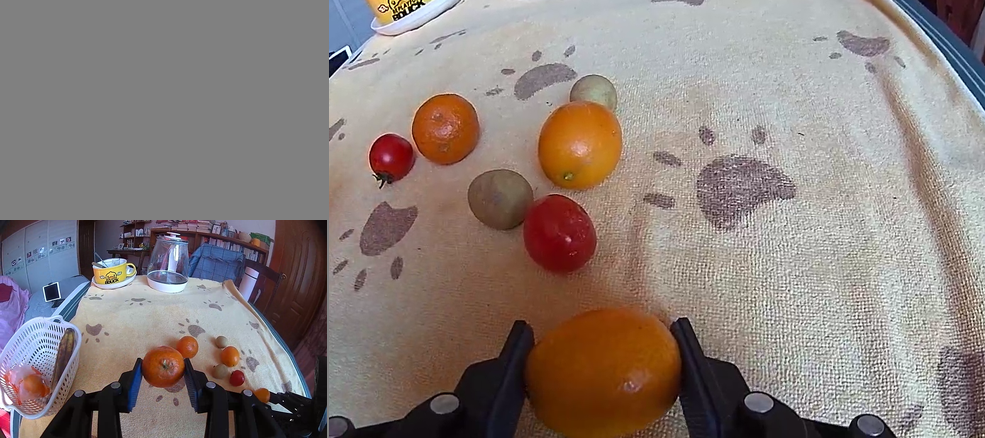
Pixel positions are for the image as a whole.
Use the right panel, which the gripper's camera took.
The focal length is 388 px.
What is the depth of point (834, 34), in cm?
22.2
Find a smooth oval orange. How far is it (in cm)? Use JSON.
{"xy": [603, 373], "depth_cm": 9.1}
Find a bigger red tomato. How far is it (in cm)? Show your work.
Location: (559, 232)
Edges: (530, 207), (587, 263)
Size in pixels = √((587 - 530)² + (263 - 207)²) = 80 px
Actual size ≈ 3.1 cm
Distance from the camera = focal length · actual size / size in pixels = 388 · 3.1 / 80 = 15.0 cm
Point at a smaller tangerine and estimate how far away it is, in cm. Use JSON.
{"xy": [446, 129], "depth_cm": 19.6}
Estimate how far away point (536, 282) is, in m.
0.154
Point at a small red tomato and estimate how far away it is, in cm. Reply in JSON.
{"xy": [391, 155], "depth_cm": 20.7}
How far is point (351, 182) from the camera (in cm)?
23.8
